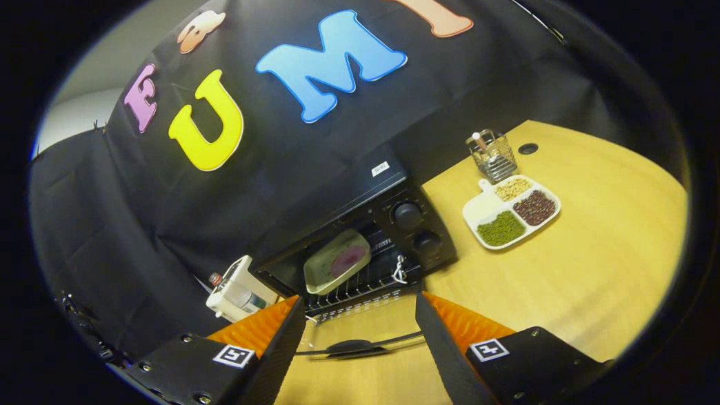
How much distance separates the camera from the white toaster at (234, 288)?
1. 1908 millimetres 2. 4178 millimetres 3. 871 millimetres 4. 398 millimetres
4
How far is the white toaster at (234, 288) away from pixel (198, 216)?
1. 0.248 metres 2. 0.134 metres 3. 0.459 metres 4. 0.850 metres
3
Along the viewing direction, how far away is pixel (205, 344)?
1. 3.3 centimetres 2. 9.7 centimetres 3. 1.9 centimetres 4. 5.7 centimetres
4
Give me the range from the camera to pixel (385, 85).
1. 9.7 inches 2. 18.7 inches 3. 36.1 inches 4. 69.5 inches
2
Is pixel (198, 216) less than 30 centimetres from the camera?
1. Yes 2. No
2
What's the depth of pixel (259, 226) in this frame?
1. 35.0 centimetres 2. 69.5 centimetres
2
